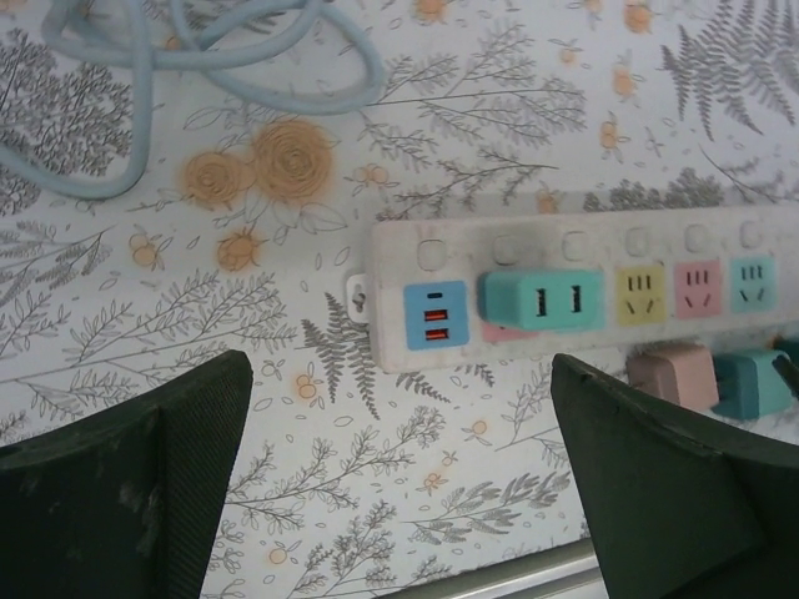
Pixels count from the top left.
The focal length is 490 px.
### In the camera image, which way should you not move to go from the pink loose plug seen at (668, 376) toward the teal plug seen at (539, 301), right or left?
right

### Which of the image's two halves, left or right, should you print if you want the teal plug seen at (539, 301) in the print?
right

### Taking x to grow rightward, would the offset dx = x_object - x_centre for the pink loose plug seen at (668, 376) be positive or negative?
positive

